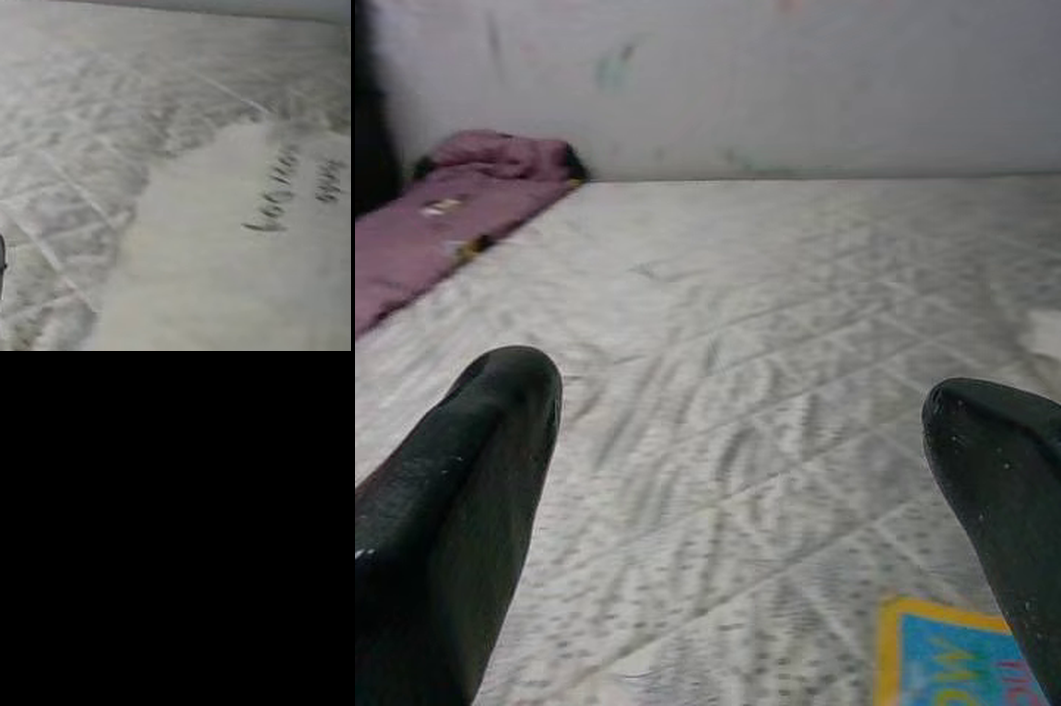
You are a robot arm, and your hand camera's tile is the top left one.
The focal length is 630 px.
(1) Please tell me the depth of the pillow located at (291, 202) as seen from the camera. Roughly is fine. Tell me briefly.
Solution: About 51 centimetres from the camera.
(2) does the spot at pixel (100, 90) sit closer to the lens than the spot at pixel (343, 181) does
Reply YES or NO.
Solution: NO.
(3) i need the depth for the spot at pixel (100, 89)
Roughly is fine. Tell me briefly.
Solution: Roughly 106 centimetres from the viewpoint.
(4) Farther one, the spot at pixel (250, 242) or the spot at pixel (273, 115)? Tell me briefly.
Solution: The spot at pixel (273, 115), it's more distant.
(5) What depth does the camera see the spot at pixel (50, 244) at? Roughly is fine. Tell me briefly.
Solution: Close to 71 centimetres.
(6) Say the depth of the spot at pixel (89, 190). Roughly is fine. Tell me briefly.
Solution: It's roughly 81 centimetres from the lens.
